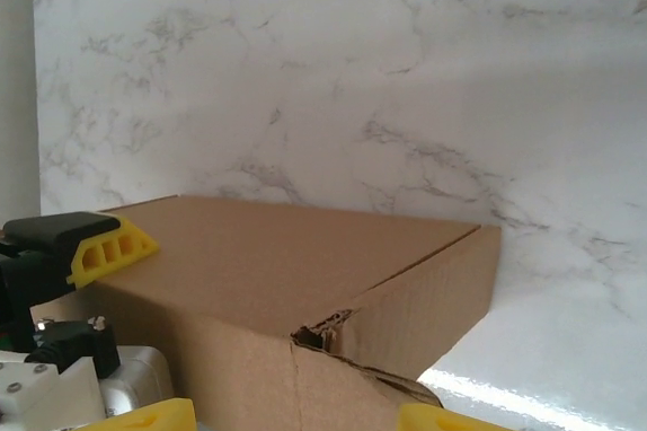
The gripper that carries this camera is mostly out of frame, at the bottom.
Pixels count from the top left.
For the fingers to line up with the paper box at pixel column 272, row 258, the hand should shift 1 cm to the left.
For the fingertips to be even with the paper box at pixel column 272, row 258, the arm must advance 11 cm.
